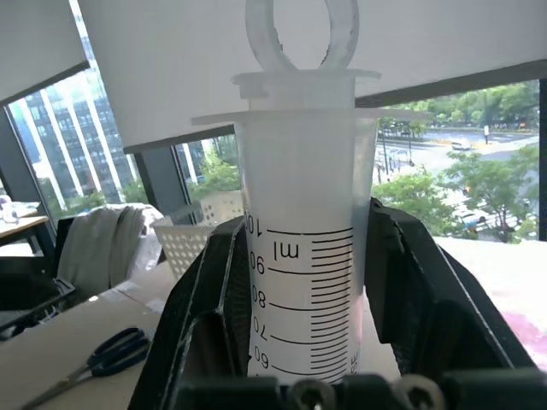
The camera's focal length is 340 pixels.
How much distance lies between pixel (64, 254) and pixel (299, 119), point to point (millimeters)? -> 1158 millimeters
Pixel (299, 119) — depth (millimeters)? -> 72 millimeters
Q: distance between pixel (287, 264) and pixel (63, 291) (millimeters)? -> 1063 millimeters
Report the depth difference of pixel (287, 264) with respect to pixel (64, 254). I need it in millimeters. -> -943 millimeters
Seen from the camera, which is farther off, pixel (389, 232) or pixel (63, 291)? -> pixel (63, 291)
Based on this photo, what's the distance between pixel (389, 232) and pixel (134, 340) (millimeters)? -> 419 millimeters
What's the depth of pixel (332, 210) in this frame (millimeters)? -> 78 millimeters
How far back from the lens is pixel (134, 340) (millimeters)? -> 411 millimeters
